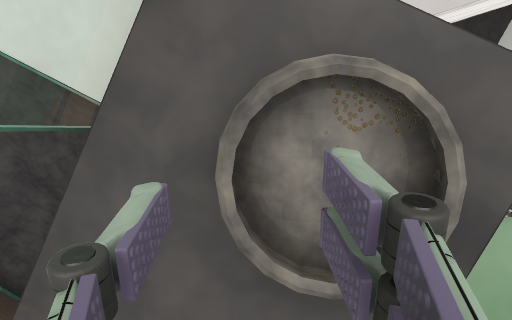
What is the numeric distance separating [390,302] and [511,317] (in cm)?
146.7

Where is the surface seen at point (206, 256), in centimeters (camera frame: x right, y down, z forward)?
(-3.3, 6.5, 22.9)

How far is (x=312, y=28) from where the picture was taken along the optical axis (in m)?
0.207

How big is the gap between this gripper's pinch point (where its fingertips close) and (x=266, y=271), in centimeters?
6.6

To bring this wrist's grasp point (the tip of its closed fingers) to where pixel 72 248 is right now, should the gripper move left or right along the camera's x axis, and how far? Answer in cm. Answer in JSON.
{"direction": "left", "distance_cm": 4.6}

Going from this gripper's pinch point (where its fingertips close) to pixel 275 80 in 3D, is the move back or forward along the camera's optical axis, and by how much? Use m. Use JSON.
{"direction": "forward", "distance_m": 0.045}

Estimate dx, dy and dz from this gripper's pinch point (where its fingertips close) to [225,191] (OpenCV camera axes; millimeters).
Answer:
(-13, -6, 53)

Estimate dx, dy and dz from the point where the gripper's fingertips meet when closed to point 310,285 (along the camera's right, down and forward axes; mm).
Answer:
(32, 44, 52)

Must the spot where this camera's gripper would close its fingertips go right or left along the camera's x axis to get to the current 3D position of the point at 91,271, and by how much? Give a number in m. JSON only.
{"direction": "left", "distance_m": 0.038}

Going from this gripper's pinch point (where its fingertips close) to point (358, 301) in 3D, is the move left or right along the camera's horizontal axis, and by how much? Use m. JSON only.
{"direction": "right", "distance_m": 0.035}

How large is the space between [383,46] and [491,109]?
7.2cm

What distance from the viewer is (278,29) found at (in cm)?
21.0

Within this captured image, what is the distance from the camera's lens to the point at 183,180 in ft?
0.744

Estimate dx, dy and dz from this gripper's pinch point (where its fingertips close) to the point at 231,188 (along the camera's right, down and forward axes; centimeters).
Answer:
(-1.0, -0.7, 5.4)

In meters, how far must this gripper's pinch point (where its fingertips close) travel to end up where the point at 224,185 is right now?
0.055

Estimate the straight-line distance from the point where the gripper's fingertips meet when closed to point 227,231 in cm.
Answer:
10.2

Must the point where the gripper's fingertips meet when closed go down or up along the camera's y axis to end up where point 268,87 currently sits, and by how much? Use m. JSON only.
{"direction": "up", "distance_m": 0.059}

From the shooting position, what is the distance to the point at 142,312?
9.42 inches

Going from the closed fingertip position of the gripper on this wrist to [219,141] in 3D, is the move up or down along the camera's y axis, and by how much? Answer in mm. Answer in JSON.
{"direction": "up", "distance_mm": 33}

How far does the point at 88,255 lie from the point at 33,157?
1.801 ft
